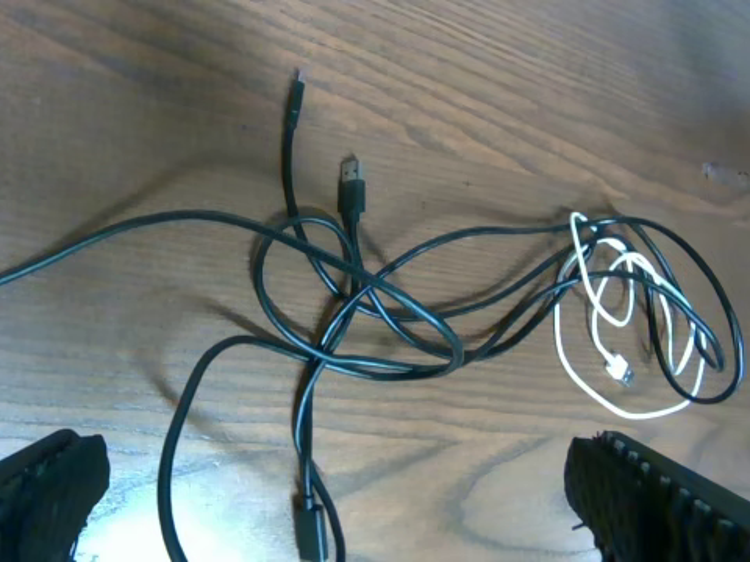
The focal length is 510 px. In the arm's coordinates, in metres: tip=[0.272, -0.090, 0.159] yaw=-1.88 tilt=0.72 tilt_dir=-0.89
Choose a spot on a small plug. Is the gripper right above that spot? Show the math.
Small plug: pixel (616, 367)
Where the gripper would land: (185, 390)
Offset right in the image ≈ 0.309 m
Offset up in the image ≈ 0.009 m
Image right, in the arm's axes = (cos(yaw), sin(yaw)) = (cos(-1.88), sin(-1.88)) = (-0.304, -0.953)
Image up, in the arm's axes = (-sin(yaw), cos(yaw)) = (0.953, -0.304)
Move = offset right · image right + offset up · image up = 0.309 · (-0.304, -0.953) + 0.009 · (0.953, -0.304) = (-0.085, -0.297) m
New position = tip + move = (0.272, -0.090) + (-0.085, -0.297) = (0.187, -0.387) m
Distance to move = √((-0.085)² + (-0.297)²) = 0.309 m
Lined up (within 0.02 m)? 0.309 ≥ 0.02, so no
